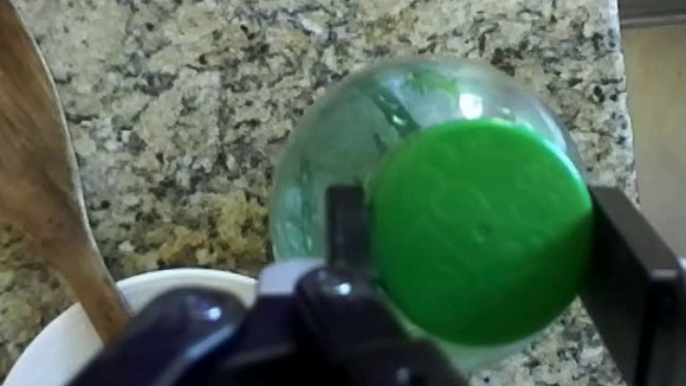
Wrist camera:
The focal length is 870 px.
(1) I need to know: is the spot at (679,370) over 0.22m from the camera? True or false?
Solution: false
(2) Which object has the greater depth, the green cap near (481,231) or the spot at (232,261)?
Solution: the spot at (232,261)
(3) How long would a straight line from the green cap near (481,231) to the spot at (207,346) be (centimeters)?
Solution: around 6.9cm
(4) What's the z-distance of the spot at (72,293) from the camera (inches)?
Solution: around 15.7in
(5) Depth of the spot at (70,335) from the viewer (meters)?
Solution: around 0.399m
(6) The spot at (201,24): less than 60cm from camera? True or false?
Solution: true
